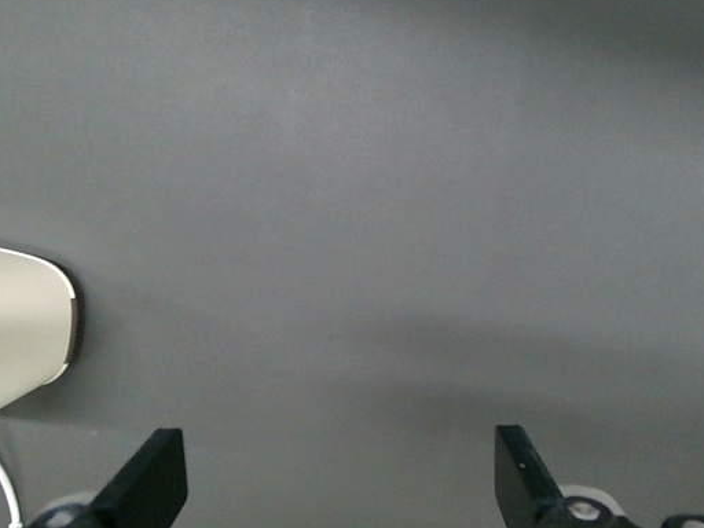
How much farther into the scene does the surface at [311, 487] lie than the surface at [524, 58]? 8.1 cm.
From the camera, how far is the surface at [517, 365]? 54.1 cm.
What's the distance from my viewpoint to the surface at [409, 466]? 56.6 cm.
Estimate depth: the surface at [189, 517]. 59.4 cm.
